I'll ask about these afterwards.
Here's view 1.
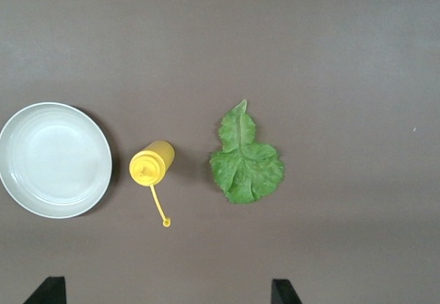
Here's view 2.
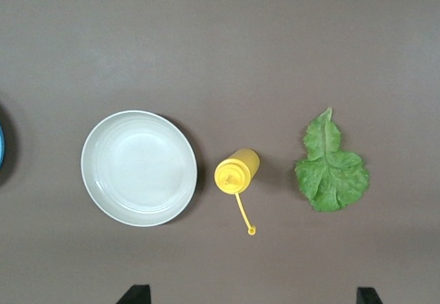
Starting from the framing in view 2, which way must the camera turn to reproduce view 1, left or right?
right
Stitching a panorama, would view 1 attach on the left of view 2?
no
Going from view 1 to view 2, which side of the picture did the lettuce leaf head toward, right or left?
right
